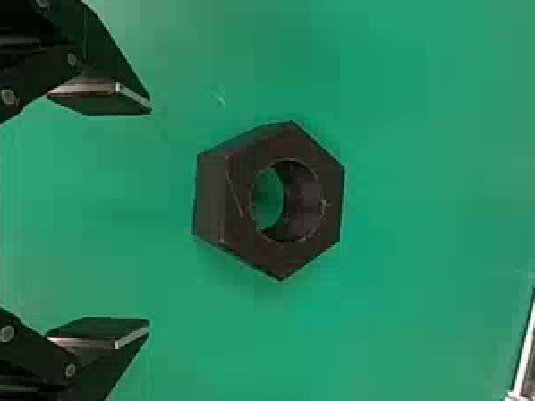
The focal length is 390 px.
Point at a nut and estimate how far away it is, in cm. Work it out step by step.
Location: (278, 145)
Edge pixels: (195, 195), (341, 204)
Span in pixels = √((341 − 195)² + (204 − 195)²) = 146 px
Real span ≈ 9.3 cm
Depth = focal length × real span / span in pixels = 390 × 9.3 / 146 = 24.8 cm
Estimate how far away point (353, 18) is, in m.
0.30
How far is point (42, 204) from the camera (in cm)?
20.7
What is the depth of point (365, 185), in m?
0.33
